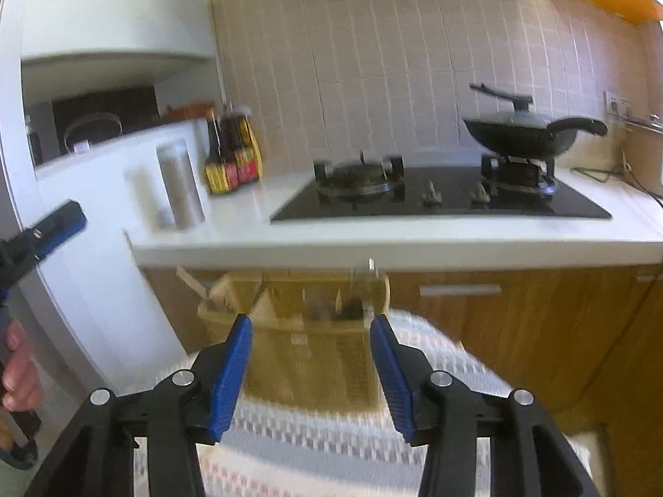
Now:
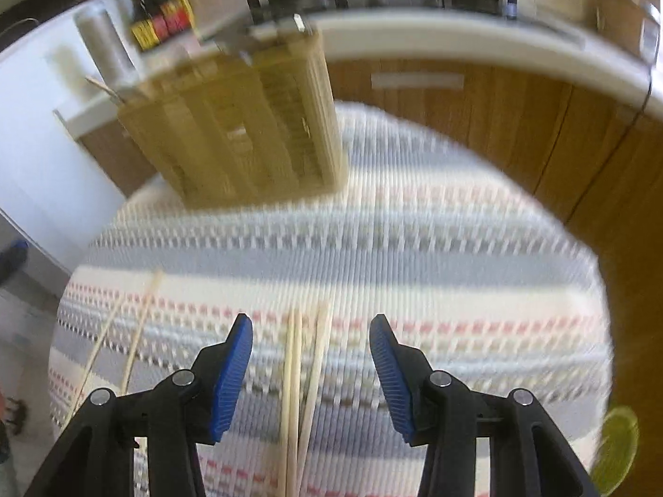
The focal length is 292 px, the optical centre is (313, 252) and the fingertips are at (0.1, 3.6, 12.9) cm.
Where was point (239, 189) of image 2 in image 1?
[296, 393]
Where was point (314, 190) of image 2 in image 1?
[360, 408]
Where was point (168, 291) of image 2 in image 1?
[222, 460]
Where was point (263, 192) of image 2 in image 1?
[317, 402]
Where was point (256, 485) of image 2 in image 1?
out of view
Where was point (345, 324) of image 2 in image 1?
out of view
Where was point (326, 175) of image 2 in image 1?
[372, 400]
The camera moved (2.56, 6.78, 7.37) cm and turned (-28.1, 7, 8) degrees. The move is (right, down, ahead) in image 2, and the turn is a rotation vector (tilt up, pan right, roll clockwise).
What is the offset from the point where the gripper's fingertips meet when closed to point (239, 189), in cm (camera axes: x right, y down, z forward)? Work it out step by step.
In image 1: (296, 393)
Lens distortion: too large to triangulate
Estimated depth ≈ 27.2 cm
Right of the camera ≈ -7.2 cm
Down from the camera ≈ -6.1 cm
Offset = (right, down, depth) - fingertips = (-7.2, -6.1, 27.2) - (0.1, 3.6, 12.9) = (-7.3, -9.7, 14.3) cm
Would closing now pinch that exact spot? no
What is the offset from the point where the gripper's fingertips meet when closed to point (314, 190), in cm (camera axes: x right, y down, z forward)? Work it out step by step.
In image 1: (360, 408)
Lens distortion: too large to triangulate
Estimated depth ≈ 26.7 cm
Right of the camera = (x - centre x) * depth / focal length = (314 - 313) * 26.7 / 292 = 0.1 cm
Down from the camera = (y - centre y) * depth / focal length = (190 - 252) * 26.7 / 292 = -5.7 cm
Offset = (right, down, depth) - fingertips = (0.1, -5.7, 26.7) - (0.1, 3.6, 12.9) = (0.0, -9.3, 13.8) cm
Would closing now pinch that exact spot? no
